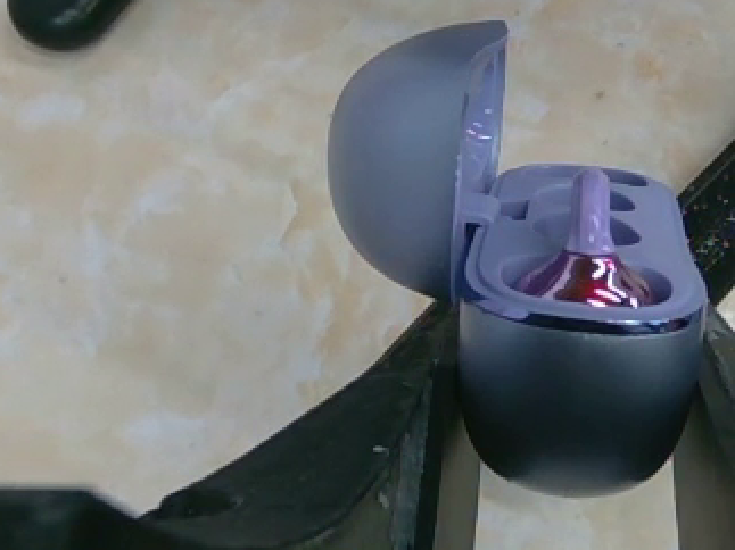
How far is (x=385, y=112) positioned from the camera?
0.341 ft

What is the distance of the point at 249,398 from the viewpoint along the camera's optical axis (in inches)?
14.76

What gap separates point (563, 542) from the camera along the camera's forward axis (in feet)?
1.15

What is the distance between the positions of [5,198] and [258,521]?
361 mm

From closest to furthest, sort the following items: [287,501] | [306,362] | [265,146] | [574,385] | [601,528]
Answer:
[287,501] < [574,385] < [601,528] < [306,362] < [265,146]

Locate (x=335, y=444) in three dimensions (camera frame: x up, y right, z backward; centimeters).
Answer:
(-1.5, -0.2, -9.3)

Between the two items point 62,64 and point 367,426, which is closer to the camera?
point 367,426

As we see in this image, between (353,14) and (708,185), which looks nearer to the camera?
(708,185)

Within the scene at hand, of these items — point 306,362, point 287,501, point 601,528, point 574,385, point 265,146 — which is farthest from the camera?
point 265,146

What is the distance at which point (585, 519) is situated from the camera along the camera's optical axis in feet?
1.15

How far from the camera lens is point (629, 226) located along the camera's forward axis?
0.11 m

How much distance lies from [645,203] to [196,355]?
28.7 cm

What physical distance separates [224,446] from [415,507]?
27.8 centimetres

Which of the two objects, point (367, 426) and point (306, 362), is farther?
point (306, 362)

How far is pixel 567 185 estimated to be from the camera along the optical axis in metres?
0.11

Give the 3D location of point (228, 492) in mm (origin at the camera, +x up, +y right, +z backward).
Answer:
(-17, -10, -82)

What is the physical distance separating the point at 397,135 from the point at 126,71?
0.34 metres

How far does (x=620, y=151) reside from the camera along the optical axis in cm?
39.4

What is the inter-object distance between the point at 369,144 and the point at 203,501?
41mm

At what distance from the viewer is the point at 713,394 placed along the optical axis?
10.3 cm

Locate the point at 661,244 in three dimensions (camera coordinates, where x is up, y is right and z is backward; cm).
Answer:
(0.3, 3.3, -10.7)

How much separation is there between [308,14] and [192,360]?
0.498 feet

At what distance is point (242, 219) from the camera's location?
0.40m
